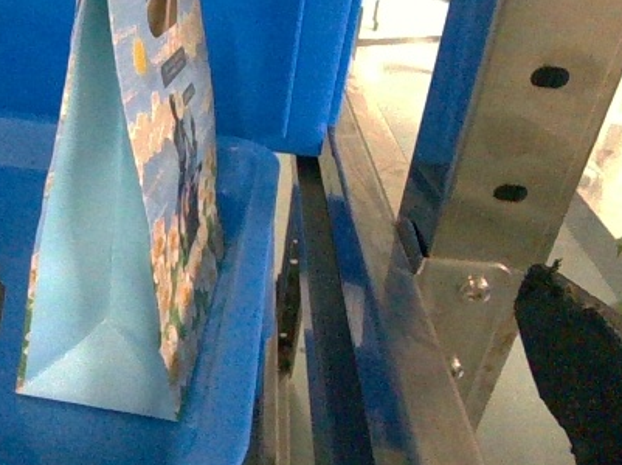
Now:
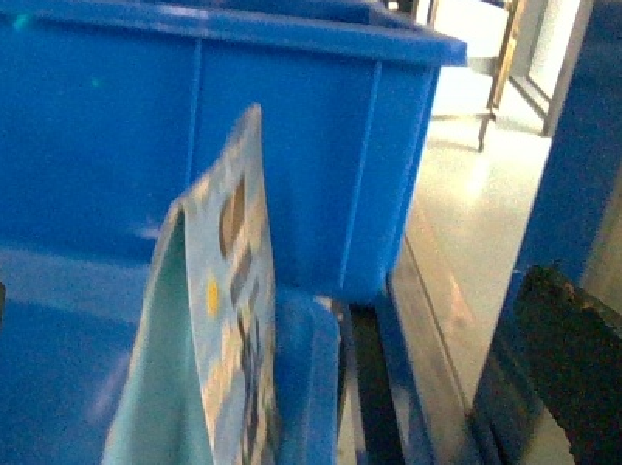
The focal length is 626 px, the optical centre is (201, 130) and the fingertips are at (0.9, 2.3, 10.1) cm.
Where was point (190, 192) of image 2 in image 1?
out of view
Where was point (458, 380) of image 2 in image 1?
[388, 201]
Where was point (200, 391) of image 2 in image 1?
[128, 129]
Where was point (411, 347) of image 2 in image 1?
[348, 178]
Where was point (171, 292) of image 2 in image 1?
[95, 31]
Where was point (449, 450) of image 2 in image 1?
[375, 246]
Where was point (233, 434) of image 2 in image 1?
[166, 191]
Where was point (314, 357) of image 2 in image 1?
[254, 189]
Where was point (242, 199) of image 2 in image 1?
out of view
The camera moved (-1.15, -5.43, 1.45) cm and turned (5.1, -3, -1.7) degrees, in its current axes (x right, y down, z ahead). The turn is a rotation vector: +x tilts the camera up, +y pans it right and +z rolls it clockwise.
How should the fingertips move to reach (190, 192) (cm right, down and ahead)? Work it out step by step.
In image 1: out of view, so can't triangulate
Depth by eye ≈ 16.3 cm
Right of the camera = (x - centre x) × depth / focal length = (190 - 201) × 16.3 / 626 = -0.3 cm
Down from the camera = (y - centre y) × depth / focal length = (192 - 130) × 16.3 / 626 = 1.6 cm
Offset = (right, down, depth) - fingertips = (-0.3, 1.6, 16.3) - (0.9, 2.3, 10.1) = (-1.2, -0.7, 6.2) cm
Between the fingers? no
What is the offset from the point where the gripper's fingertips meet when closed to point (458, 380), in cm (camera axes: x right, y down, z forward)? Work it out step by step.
In image 1: (388, 201)
Lens distortion: small
Without the rotation = (388, 201) rotated by (-5.1, 3, 1.7) degrees = (424, 266)
Shift in y = 266 - 380 = -114 px
Pixels from centre = 266 - 130 = 136 px
Depth = (focal length × move down - pixels from centre × move ahead) / shift = (626 × (-5.43) - 136 × 1.45) / (-114) = (-3399.18 - 197.2) / (-114) = -3596.38 / (-114) = 31.5 cm
Right of the camera = (x - centre x) × depth / focal length = (458 - 201) × 31.5 / 626 = 12.9 cm
Down from the camera = (y - centre y) × depth / focal length = (380 - 130) × 31.5 / 626 = 12.6 cm
Offset = (right, down, depth) - fingertips = (12.9, 12.6, 31.5) - (0.9, 2.3, 10.1) = (12.0, 10.3, 21.4) cm
Between the fingers? no
